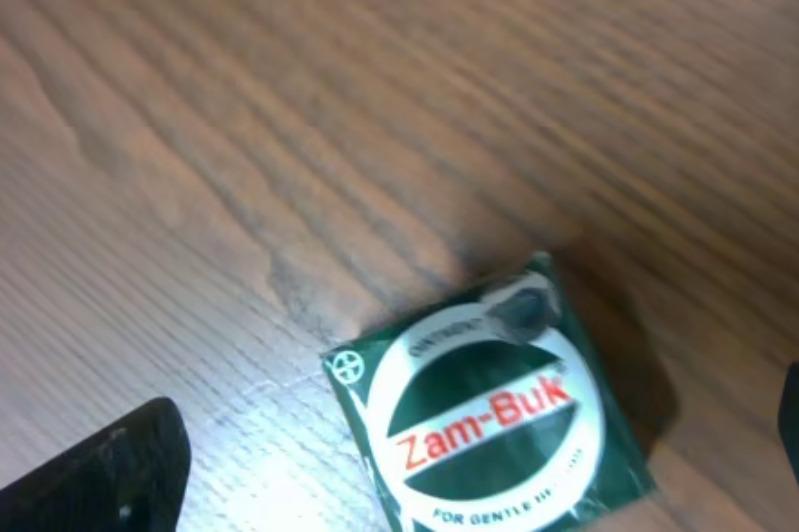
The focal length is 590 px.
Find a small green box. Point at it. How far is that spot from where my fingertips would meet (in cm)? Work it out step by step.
Where the fingertips would meet: pixel (460, 433), depth ~ 9.5 cm
Small green box: pixel (497, 446), depth ~ 13.8 cm
Forward = object depth - fingertip depth = 13.8 - 9.5 = 4.3 cm
Right of the fingertips ~ 0.8 cm
Down from the fingertips ~ 1.9 cm
Distance = sqrt(forward**2 + right**2 + down**2) = sqrt(4.3**2 + 0.8**2 + 1.9**2) = 4.8 cm
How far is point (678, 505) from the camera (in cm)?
15.4
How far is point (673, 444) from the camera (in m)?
0.155
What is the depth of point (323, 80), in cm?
18.1
